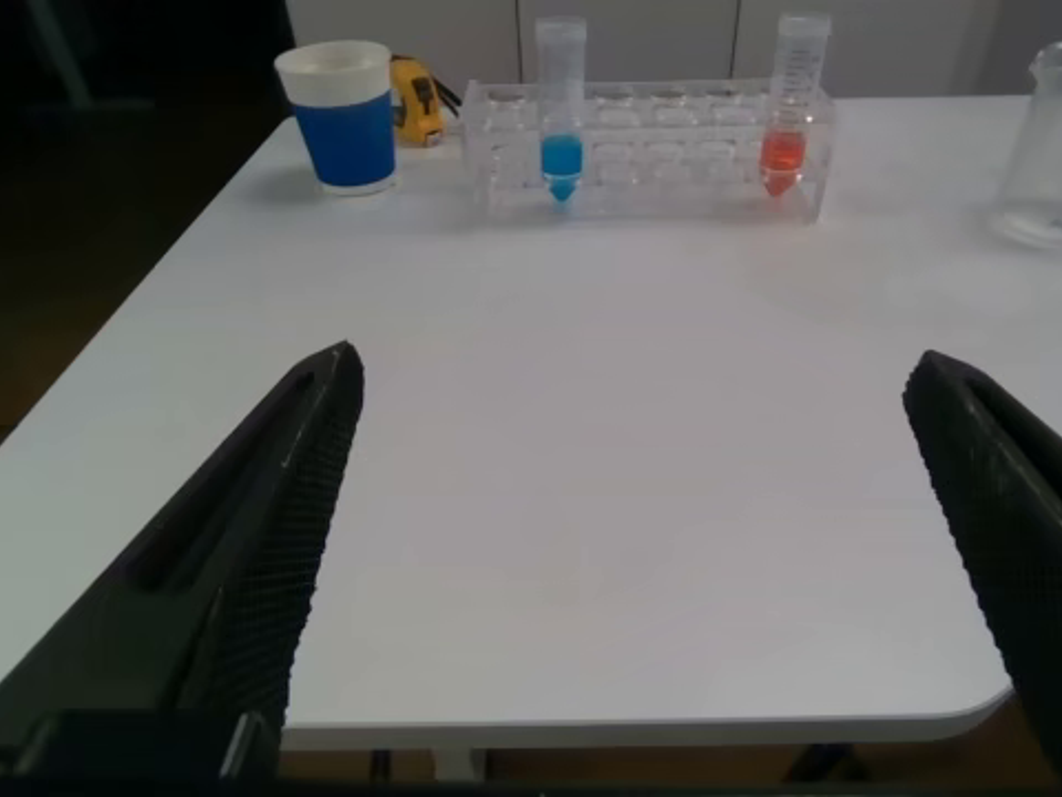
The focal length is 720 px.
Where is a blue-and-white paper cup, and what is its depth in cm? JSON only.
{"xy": [337, 78], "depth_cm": 46.9}
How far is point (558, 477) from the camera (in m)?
0.31
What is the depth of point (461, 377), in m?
0.36
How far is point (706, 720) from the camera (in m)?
0.23
